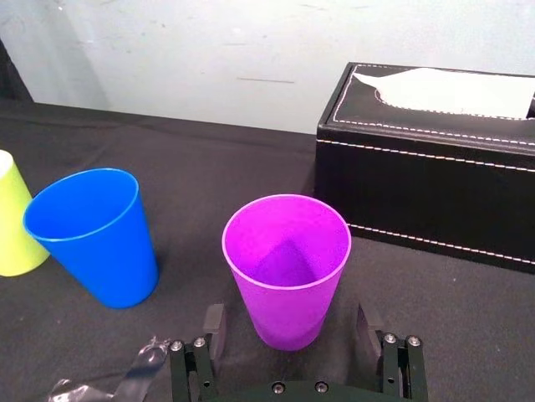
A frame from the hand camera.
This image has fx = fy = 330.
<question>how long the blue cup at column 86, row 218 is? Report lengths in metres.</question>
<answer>0.091 metres.</answer>
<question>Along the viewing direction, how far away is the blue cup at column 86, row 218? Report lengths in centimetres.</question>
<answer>22.6 centimetres.</answer>
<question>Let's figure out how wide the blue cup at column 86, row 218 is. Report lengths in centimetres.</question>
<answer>5.9 centimetres.</answer>
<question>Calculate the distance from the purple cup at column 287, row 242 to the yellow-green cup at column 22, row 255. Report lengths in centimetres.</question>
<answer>20.2 centimetres.</answer>
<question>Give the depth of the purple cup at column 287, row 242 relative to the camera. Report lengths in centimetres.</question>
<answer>20.7 centimetres.</answer>
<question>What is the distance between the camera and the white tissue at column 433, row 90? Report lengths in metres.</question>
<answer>0.235 metres.</answer>
